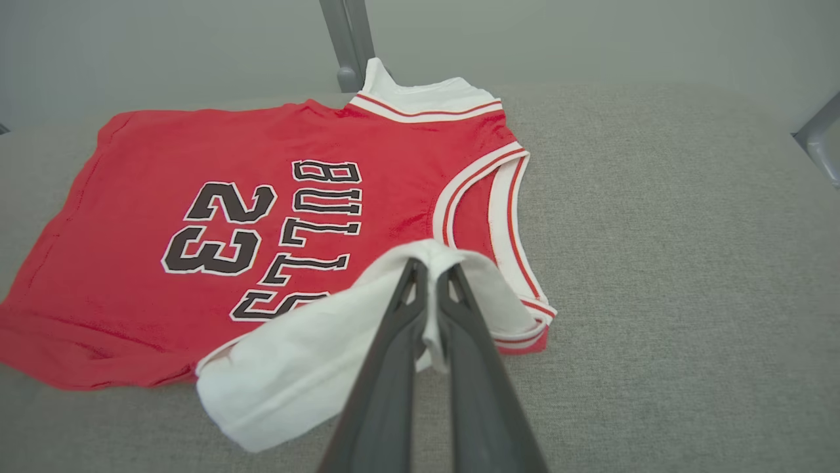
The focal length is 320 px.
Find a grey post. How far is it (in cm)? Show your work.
Position in the image: (348, 39)
Edge pixels: (333, 47), (371, 38)
Span in the image = √((371 - 333)² + (47 - 38)²) = 39 px
Actual span ≈ 7.4 cm
Distance = focal length · actual span / span in the image = 320 · 7.4 / 39 = 60.7 cm
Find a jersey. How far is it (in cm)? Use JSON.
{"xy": [132, 157], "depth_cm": 32.2}
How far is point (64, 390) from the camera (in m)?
0.205
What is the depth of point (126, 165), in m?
0.316
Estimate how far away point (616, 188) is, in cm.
27.2
